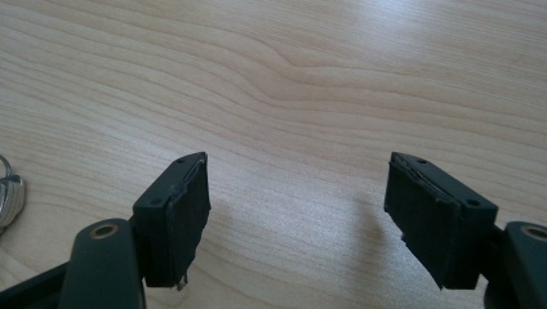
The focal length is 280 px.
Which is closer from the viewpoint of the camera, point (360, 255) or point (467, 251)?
point (467, 251)

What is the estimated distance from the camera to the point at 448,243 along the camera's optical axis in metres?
0.067

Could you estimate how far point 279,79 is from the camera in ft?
0.480

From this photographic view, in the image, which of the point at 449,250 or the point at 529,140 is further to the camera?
the point at 529,140

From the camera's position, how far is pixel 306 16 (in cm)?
16.9

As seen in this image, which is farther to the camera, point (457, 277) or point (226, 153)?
point (226, 153)

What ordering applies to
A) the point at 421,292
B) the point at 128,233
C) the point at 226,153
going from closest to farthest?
the point at 128,233
the point at 421,292
the point at 226,153

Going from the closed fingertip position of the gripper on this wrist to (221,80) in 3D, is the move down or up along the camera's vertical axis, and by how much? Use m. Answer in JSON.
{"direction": "up", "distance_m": 0.047}

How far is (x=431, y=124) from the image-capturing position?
13.3 cm

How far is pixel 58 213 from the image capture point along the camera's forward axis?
114 millimetres

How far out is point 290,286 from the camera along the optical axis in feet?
0.331

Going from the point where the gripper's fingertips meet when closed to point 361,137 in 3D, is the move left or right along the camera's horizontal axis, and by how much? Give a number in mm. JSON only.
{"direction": "right", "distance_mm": 33}

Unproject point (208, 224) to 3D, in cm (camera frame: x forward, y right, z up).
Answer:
(11.2, -2.6, -2.8)

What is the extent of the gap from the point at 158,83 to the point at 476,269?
15.0 centimetres

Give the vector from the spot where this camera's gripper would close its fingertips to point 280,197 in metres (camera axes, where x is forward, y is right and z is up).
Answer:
(0.005, -0.006, -0.009)

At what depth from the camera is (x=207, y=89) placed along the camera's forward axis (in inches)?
5.66

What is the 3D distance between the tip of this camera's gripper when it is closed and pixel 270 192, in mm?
14

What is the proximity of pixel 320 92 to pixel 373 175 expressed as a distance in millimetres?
50

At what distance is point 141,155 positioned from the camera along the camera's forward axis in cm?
12.6

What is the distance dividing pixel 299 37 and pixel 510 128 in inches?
4.52

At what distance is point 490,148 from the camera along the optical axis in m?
0.127

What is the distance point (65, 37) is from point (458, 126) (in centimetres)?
22.0

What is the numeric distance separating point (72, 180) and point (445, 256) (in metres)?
0.140

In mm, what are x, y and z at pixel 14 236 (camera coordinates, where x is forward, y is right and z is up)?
(110, -102, -32)

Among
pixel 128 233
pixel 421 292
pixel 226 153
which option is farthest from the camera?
pixel 226 153

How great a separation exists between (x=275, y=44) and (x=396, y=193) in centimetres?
10.9

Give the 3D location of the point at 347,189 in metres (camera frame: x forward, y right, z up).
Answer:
(0.118, 0.032, -0.015)
